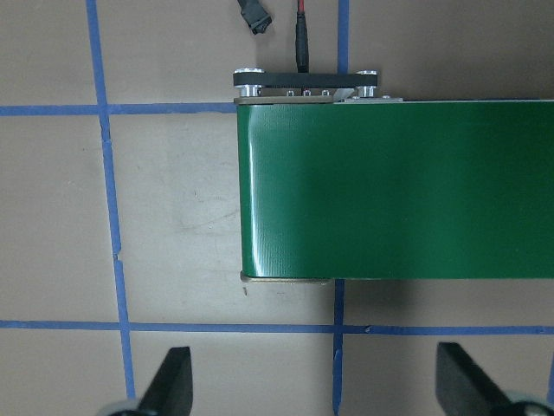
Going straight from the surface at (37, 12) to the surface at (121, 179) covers 18cm.
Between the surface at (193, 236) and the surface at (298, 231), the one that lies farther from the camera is the surface at (193, 236).
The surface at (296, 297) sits 44cm from the camera.
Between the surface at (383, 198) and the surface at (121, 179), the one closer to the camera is the surface at (383, 198).
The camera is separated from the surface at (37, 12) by 38cm.
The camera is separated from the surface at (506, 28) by 37cm.
